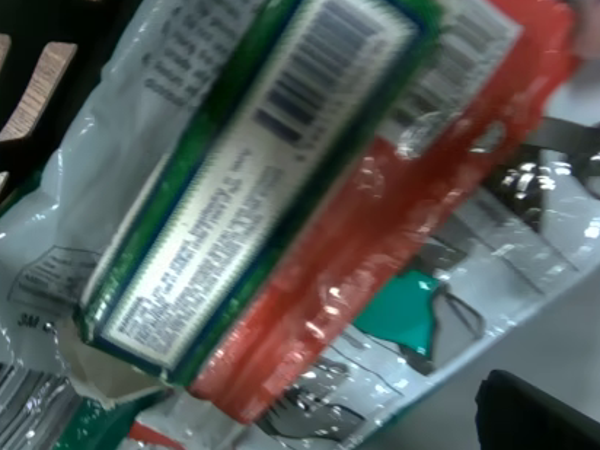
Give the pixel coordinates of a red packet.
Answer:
(408, 198)

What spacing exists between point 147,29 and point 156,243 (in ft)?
0.135

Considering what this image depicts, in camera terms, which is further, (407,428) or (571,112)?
(407,428)

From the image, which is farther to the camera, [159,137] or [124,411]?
[124,411]

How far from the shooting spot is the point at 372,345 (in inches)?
4.95

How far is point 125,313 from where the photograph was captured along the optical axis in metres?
0.098

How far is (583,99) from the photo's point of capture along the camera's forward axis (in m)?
0.103

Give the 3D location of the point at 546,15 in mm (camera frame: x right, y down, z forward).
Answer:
(45, -39, 94)

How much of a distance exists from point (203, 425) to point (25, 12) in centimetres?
10.6

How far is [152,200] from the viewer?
0.299ft

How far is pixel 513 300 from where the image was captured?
0.403 feet

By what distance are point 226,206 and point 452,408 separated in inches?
4.06

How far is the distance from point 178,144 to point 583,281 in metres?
0.113

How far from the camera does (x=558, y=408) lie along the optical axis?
0.258ft

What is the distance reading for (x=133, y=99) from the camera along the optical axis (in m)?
0.090

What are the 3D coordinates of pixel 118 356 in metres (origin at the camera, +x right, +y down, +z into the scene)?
(-0.041, 0.030, 0.102)

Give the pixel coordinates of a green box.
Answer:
[249, 185]

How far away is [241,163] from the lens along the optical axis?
0.089 meters

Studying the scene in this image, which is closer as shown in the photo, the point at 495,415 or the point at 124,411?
the point at 495,415
